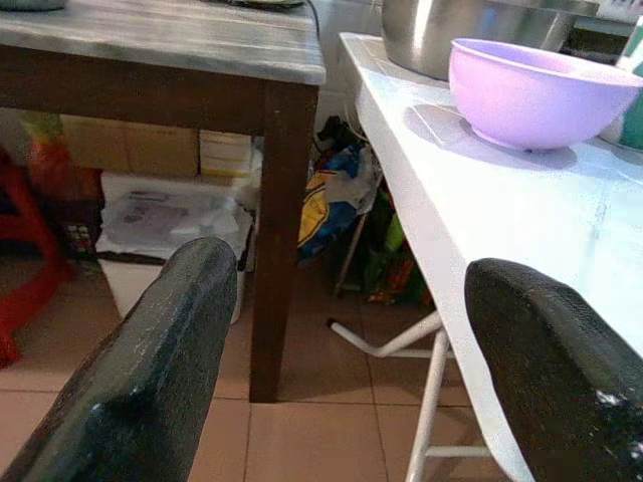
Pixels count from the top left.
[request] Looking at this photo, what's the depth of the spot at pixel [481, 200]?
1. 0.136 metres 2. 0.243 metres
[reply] 2
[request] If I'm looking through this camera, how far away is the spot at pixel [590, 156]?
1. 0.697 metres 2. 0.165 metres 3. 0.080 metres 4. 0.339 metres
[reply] 4
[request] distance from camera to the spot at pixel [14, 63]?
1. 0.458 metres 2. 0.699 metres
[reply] 1
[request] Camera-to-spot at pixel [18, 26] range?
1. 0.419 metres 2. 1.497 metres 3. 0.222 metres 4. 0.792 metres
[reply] 1
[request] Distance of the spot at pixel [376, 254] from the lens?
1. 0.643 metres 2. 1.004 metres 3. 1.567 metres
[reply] 2
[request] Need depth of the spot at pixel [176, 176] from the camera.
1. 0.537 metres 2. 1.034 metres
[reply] 2
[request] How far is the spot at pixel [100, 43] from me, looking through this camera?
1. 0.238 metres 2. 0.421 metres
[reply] 2
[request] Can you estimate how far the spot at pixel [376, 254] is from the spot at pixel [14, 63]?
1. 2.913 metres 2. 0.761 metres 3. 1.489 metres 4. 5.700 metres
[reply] 2
